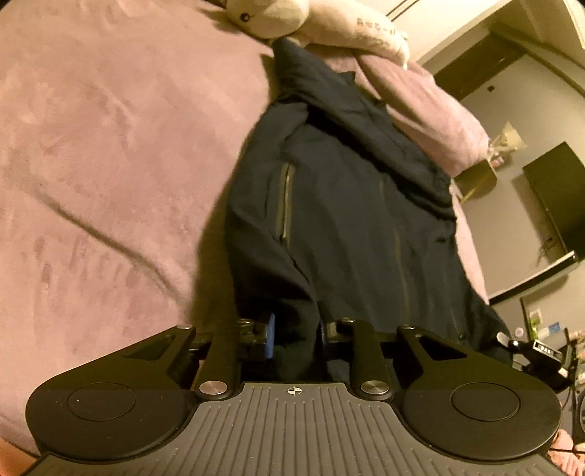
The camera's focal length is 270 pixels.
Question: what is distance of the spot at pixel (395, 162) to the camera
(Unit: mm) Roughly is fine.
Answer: About 463 millimetres from the camera.

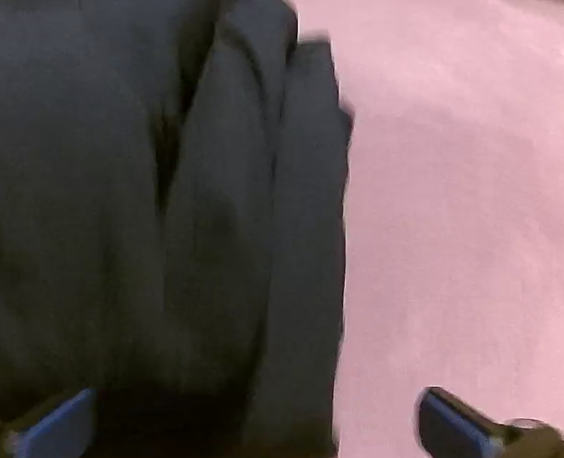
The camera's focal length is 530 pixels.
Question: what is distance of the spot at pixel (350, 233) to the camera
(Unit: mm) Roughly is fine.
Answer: About 290 millimetres from the camera.

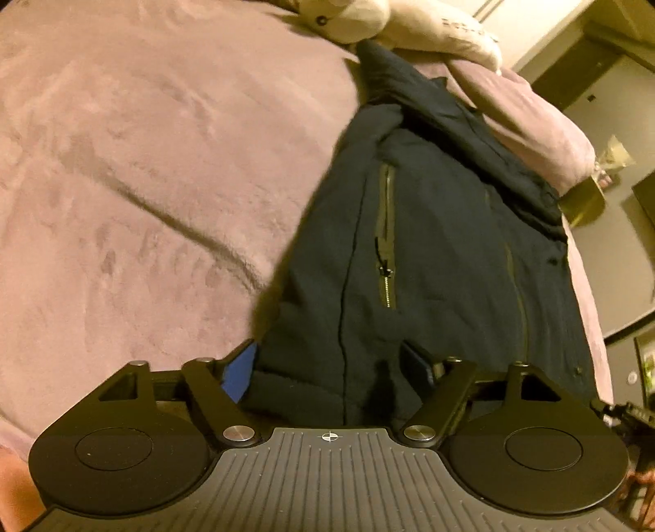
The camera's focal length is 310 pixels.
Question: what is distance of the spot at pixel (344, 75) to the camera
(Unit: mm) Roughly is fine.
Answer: About 412 millimetres from the camera.

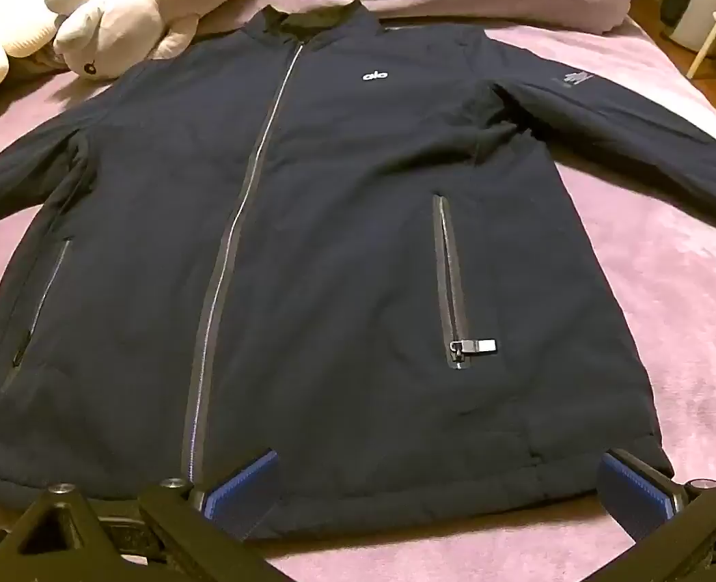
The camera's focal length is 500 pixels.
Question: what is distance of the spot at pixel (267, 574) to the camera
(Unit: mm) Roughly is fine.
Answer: About 62 millimetres from the camera.

